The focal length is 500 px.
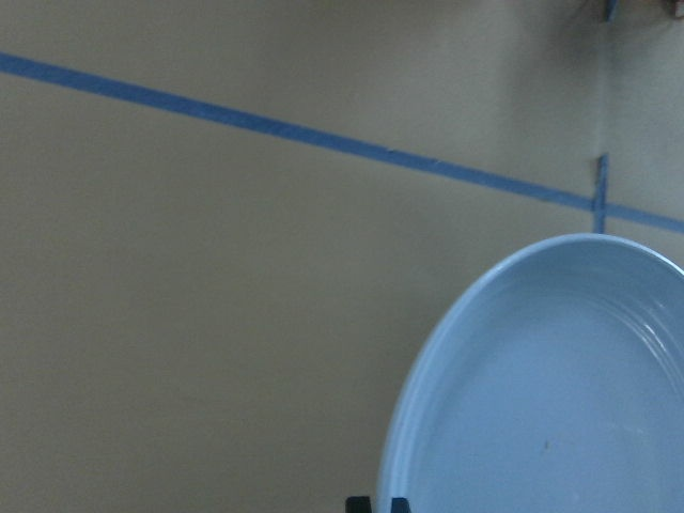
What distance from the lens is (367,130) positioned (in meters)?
0.309

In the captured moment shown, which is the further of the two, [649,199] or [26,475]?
[649,199]

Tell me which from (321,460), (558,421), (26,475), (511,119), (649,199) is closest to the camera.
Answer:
(558,421)

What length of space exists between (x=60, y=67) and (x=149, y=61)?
0.145 feet

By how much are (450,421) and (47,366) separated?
19.2 cm

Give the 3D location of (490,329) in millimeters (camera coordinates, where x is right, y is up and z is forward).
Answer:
(59, -28, 198)

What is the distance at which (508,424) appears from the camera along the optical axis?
7.98 inches

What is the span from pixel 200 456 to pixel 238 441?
0.020 meters

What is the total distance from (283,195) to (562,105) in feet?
0.719

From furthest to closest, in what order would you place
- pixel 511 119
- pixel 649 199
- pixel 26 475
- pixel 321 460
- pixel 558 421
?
pixel 649 199 → pixel 511 119 → pixel 321 460 → pixel 26 475 → pixel 558 421

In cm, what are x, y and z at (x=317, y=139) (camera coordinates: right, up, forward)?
(-1.5, 7.2, 29.8)

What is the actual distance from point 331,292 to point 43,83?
7.37 inches

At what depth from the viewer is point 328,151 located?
29.9cm

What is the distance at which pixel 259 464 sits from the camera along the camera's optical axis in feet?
0.874

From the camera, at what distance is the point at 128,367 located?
0.829 ft

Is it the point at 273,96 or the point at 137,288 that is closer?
the point at 137,288

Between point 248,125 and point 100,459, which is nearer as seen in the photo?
point 100,459

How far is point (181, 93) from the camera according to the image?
0.905ft

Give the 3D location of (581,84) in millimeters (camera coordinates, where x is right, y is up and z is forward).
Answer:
(177, 129, 367)

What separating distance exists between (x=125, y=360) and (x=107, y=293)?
3.6cm

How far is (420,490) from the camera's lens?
0.182m

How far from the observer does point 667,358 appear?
0.227 m

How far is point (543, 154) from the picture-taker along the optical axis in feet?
1.143
